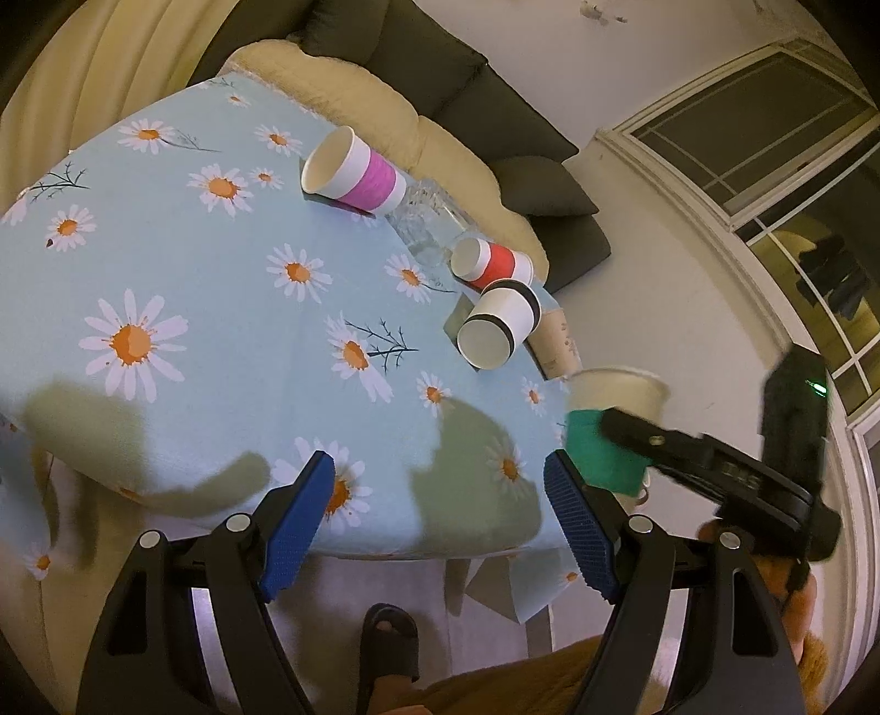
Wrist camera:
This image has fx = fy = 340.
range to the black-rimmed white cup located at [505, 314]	0.32 metres.
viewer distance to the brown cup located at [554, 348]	0.44 metres.
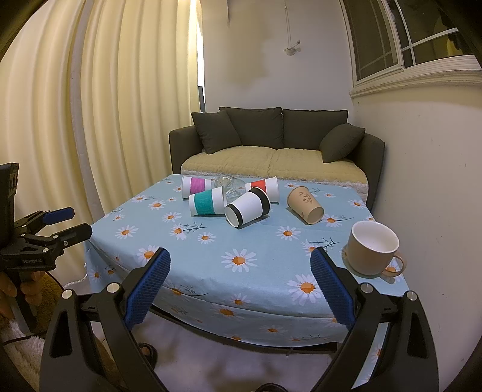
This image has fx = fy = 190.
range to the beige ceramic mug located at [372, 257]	0.23 metres.
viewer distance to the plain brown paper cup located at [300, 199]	0.43 metres.
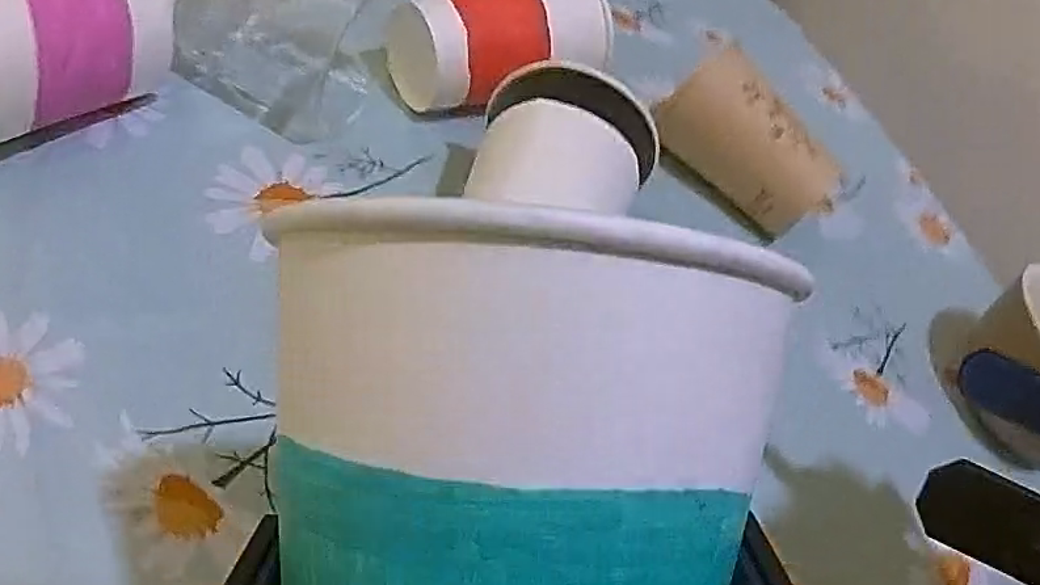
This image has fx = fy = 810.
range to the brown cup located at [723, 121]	0.37 metres.
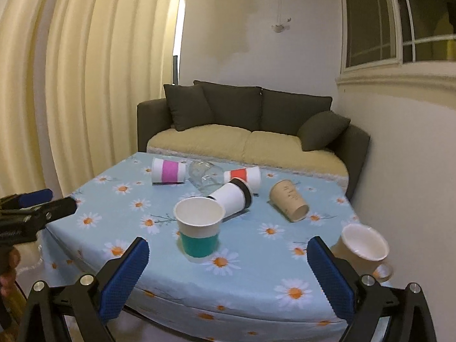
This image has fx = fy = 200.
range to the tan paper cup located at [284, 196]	0.43 metres.
